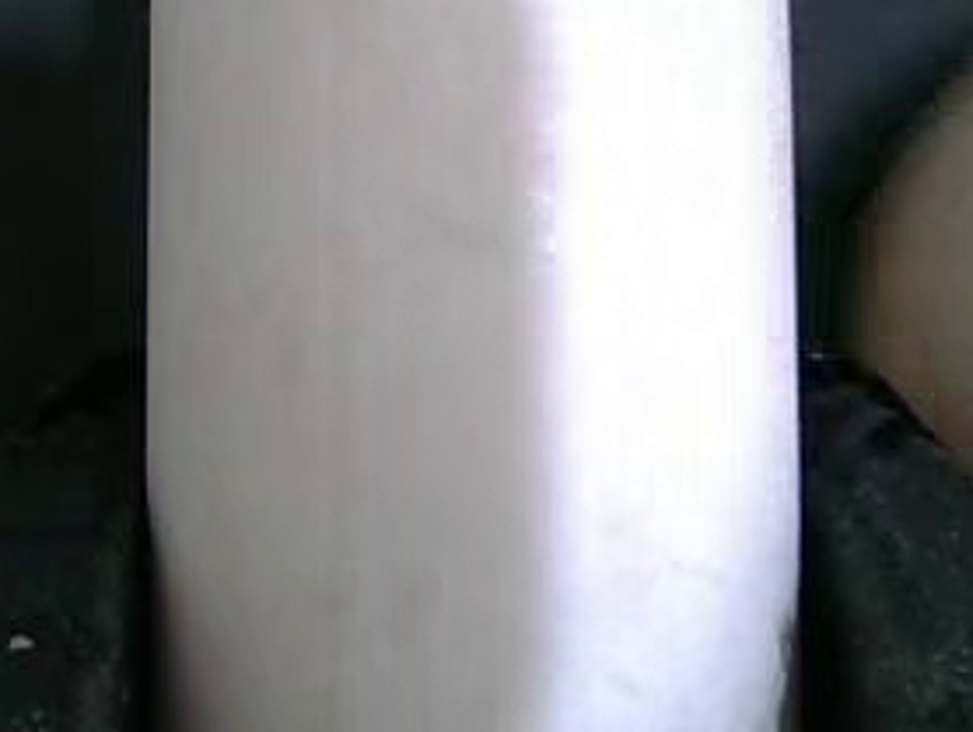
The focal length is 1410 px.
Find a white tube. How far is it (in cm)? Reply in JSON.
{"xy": [470, 316], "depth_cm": 6.9}
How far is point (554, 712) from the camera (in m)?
0.07
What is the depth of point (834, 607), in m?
0.07
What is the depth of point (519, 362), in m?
0.07
